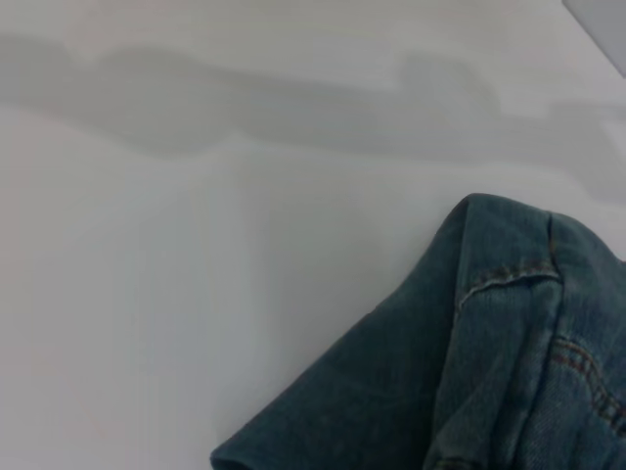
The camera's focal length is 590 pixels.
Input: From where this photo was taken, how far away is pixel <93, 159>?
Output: Approximately 0.316 meters.
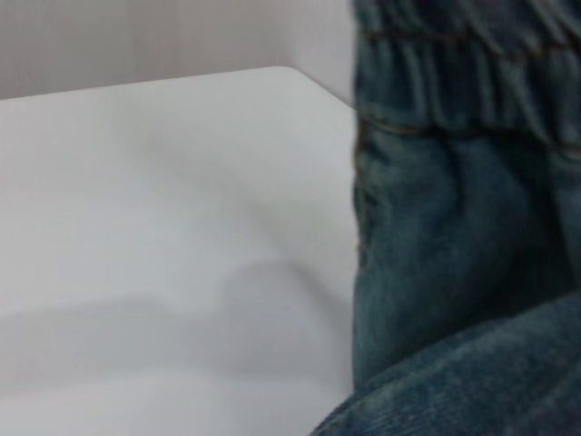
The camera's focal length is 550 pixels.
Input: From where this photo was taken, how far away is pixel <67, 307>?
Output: Approximately 0.344 meters.
